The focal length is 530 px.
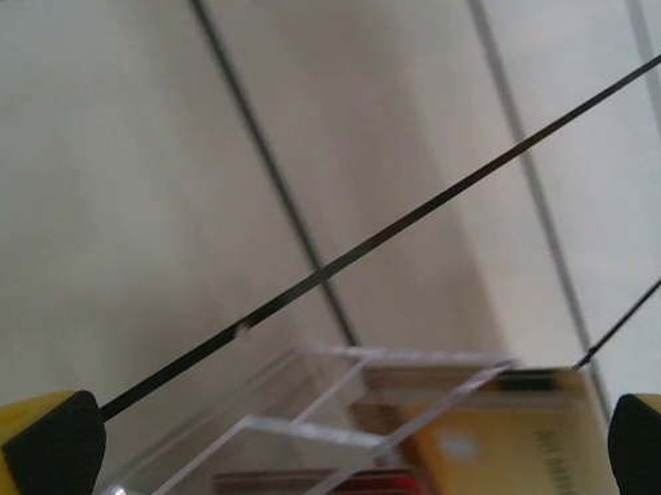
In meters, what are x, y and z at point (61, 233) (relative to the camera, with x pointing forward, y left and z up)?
(0.128, 0.064, 0.003)

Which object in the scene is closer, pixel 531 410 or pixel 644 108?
pixel 531 410

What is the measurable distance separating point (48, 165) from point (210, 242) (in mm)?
43

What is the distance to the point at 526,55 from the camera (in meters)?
0.201

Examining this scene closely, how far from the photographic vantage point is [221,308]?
148 millimetres

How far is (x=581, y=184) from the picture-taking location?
0.728 feet

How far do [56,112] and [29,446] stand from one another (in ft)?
0.265

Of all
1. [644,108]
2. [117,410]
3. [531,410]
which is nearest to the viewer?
[531,410]

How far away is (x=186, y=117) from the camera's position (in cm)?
14.0

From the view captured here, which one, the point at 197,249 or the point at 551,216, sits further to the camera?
the point at 551,216

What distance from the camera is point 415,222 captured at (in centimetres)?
17.9

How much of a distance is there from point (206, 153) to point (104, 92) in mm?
29

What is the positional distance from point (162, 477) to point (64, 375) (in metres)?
0.038

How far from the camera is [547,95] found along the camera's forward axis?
0.209m

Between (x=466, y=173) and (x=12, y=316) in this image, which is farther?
(x=466, y=173)

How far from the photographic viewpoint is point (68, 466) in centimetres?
8.6

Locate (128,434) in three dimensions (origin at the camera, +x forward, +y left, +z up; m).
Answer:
(0.138, 0.052, -0.048)

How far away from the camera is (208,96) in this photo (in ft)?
0.467

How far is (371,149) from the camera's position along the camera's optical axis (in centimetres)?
16.9

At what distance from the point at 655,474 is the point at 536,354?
13.8 centimetres

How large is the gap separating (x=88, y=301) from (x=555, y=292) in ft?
0.577

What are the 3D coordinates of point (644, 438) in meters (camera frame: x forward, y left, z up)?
(0.082, -0.050, -0.030)

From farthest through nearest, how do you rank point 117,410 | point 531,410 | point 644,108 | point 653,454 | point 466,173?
point 644,108
point 466,173
point 117,410
point 531,410
point 653,454
